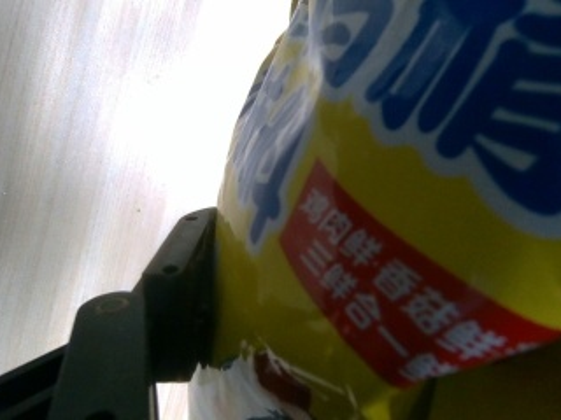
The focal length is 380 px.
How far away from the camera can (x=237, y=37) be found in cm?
24.2

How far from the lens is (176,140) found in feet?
0.716

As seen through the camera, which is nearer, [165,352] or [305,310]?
[305,310]

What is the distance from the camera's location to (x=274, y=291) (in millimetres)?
67

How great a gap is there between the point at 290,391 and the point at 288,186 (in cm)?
3.6

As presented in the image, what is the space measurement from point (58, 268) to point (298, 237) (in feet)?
0.492

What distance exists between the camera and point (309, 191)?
6.1 cm

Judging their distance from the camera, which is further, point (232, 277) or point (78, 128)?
point (78, 128)

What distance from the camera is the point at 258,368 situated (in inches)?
2.83

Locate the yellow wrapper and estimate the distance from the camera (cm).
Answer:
(432, 228), 5.0 cm

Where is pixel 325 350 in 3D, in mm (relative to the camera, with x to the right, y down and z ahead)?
(7, 23, 62)

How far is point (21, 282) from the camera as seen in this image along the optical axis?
0.155m

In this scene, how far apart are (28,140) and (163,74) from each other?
0.252ft

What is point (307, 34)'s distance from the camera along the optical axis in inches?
2.63

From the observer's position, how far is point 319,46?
60mm

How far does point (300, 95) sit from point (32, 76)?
0.381 feet

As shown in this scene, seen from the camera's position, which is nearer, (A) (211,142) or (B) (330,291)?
(B) (330,291)

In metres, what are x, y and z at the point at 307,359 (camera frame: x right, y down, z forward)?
(0.005, 0.025, 0.064)
